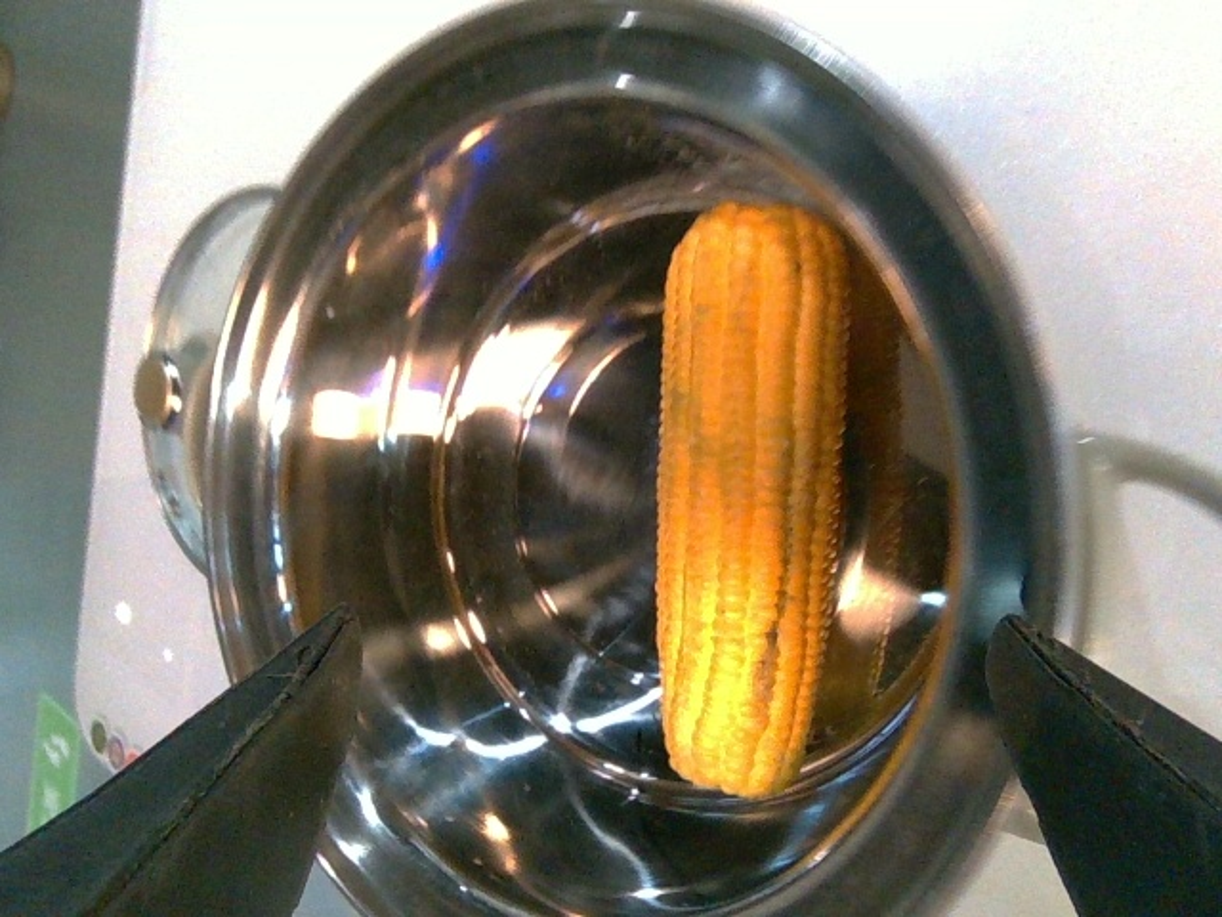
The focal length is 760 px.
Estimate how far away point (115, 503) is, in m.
0.56
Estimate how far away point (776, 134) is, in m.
0.15
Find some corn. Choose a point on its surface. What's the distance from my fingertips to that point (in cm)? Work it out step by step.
Where the fingertips would meet: pixel (671, 638), depth ~ 10.0 cm
Corn: pixel (757, 277), depth ~ 18.7 cm
Ahead = object depth - fingertip depth = 18.7 - 10.0 = 8.7 cm
Right of the fingertips ~ 2.8 cm
Down from the fingertips ~ -6.9 cm
Straight-line distance = sqrt(ahead**2 + right**2 + down**2) = sqrt(8.7**2 + 2.8**2 + (-6.9)**2) = 11.5 cm
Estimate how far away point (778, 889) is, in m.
0.15
